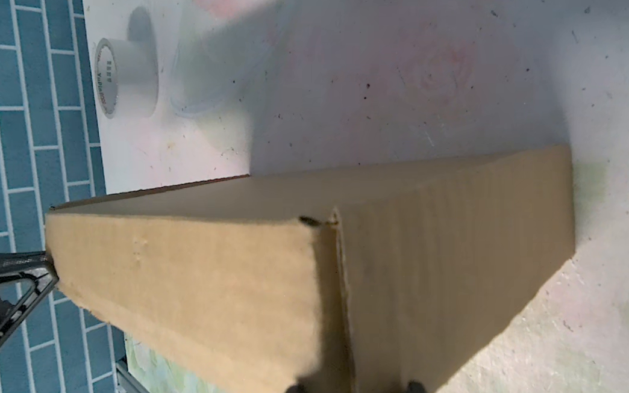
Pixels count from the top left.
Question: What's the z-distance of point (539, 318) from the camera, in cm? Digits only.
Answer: 21.1

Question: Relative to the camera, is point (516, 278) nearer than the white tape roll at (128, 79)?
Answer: yes

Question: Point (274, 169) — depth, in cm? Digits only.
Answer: 36.8

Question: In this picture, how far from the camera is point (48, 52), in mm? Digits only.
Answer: 743

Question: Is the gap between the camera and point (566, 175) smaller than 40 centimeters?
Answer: yes

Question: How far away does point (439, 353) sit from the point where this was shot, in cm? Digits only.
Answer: 10.6

